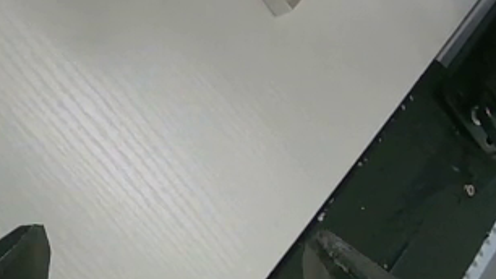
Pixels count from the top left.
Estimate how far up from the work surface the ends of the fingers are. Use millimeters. 167 millimetres
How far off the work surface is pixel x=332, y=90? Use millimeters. 0 millimetres
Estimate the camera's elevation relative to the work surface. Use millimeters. 302 millimetres
